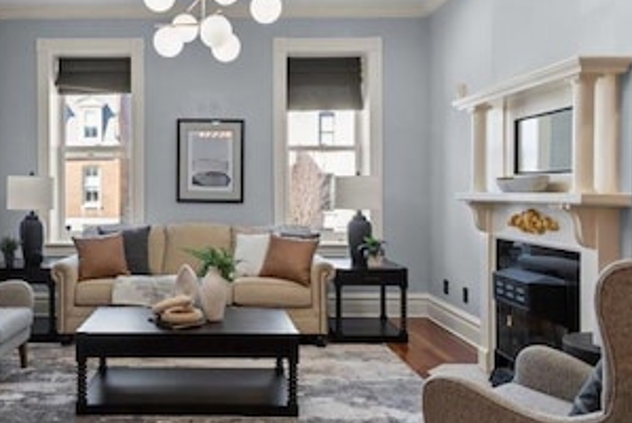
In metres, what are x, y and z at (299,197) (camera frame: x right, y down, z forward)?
(-0.19, -0.13, 6.01)

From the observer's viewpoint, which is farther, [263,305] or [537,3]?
[263,305]

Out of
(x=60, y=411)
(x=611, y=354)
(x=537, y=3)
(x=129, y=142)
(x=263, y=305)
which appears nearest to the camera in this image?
(x=611, y=354)

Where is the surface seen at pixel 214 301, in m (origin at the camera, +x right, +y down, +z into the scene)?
(-0.57, 0.49, 3.54)

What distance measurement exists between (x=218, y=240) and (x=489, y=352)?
2287 millimetres

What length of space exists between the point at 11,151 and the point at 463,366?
13.6 feet

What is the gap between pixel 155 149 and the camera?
5710 millimetres

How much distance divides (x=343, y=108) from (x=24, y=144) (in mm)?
2941

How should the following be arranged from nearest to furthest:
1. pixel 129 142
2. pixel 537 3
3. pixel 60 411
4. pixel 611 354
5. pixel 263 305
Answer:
pixel 611 354 < pixel 60 411 < pixel 537 3 < pixel 263 305 < pixel 129 142

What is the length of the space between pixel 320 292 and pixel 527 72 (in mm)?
2086

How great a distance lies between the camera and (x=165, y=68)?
567cm

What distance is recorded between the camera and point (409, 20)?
597 centimetres

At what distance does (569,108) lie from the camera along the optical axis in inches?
136

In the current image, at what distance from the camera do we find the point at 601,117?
3170 mm

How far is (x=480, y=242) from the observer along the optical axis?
4.96 m

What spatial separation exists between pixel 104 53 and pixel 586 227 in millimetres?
4248

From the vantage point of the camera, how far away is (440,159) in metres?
5.77

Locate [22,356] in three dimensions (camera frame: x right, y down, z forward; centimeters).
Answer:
(-190, 94, 396)

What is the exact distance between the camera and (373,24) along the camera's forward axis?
5.93 metres

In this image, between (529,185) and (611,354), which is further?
(529,185)

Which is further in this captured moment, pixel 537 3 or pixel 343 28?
pixel 343 28

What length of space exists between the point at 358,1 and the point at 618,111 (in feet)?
10.2

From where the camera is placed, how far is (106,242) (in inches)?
196
